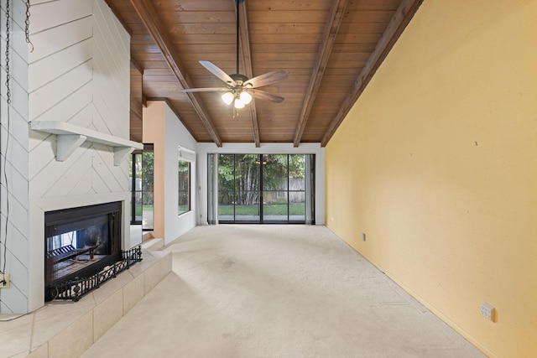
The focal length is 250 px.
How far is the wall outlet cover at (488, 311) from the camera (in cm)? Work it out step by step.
Endpoints: (483, 302), (493, 321)
Physical size: about 17.1 cm
Size in the image = sqrt((493 - 483)^2 + (321 - 302)^2) = 21 px
Distance = focal length * physical size / size in the image = 250 * 17.1 / 21 = 203.6 cm
